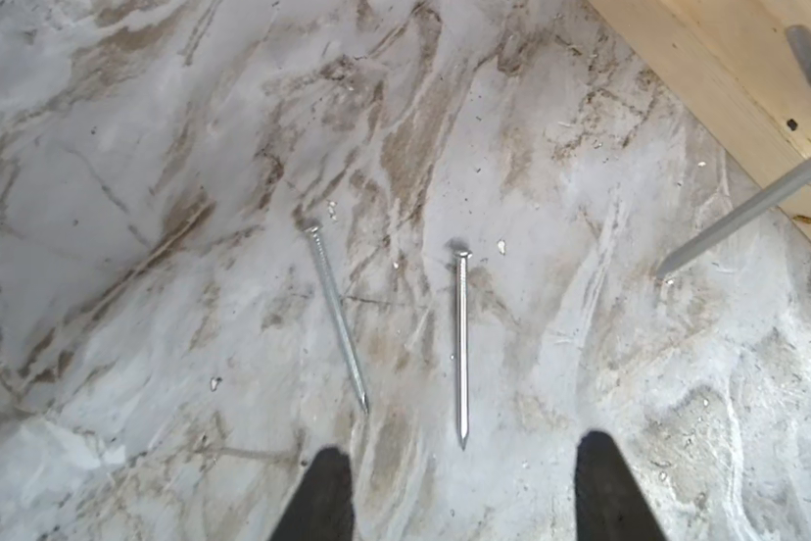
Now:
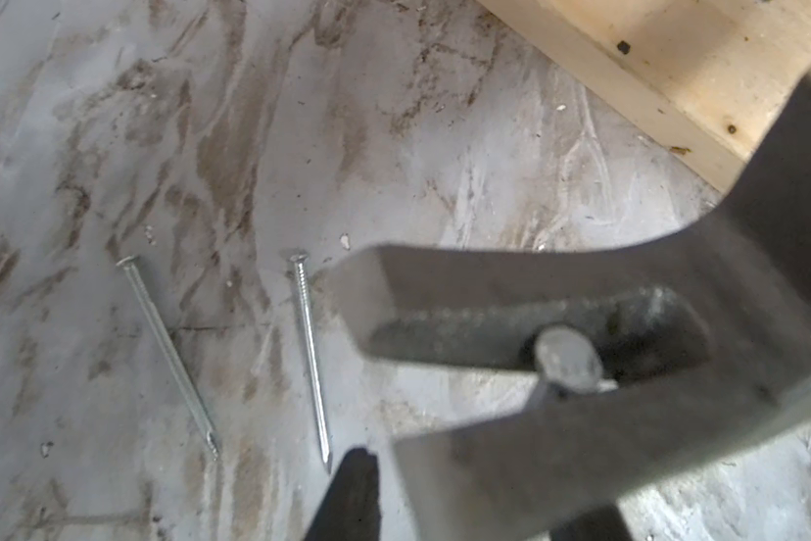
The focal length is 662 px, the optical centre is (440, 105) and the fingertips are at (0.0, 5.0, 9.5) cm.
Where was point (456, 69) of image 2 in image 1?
[616, 114]
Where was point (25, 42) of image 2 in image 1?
[245, 22]
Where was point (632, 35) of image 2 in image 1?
[800, 116]
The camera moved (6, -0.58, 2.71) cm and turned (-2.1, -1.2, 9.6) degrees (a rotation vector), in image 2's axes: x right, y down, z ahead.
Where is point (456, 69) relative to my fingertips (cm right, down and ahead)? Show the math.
Same point in image 1: (616, 114)
Lens distortion: small
Without the rotation = (616, 114) rotated by (2.1, 1.2, -9.6) degrees = (628, 59)
Shift in x = 628 - 456 = 172 px
Pixels from centre = 628 - 440 = 188 px
Depth = (focal length · move right - pixels from centre · move ahead) / shift = (662 · 6 - 188 · 2.71) / 172 = (3972 - 509.48) / 172 = 3462.52 / 172 = 20.1 cm
Right of the camera = (x - centre x) · depth / focal length = (456 - 440) · 20.1 / 662 = 0.5 cm
Down from the camera = (y - centre y) · depth / focal length = (69 - 105) · 20.1 / 662 = -1.1 cm
Offset = (right, down, depth) - fingertips = (0.5, -1.1, 20.1) - (0.0, 5.0, 9.5) = (0.5, -6.1, 10.6) cm
If I closed now, would that point be between the fingertips? no
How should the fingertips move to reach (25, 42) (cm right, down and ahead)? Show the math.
Same point in image 1: (245, 22)
Lens distortion: small
Without the rotation = (245, 22) rotated by (2.1, 1.2, -9.6) degrees = (246, 30)
Shift in x = 246 - 25 = 221 px
Pixels from centre = 246 - 440 = -194 px
Depth = (focal length · move right - pixels from centre · move ahead) / shift = (662 · 6 - (-194) · 2.71) / 221 = (3972 - (-525.74)) / 221 = 4497.74 / 221 = 20.4 cm
Right of the camera = (x - centre x) · depth / focal length = (25 - 440) · 20.4 / 662 = -12.8 cm
Down from the camera = (y - centre y) · depth / focal length = (42 - 105) · 20.4 / 662 = -1.9 cm
Offset = (right, down, depth) - fingertips = (-12.8, -1.9, 20.4) - (0.0, 5.0, 9.5) = (-12.8, -6.9, 10.9) cm
If I closed now, would that point be between the fingertips? no
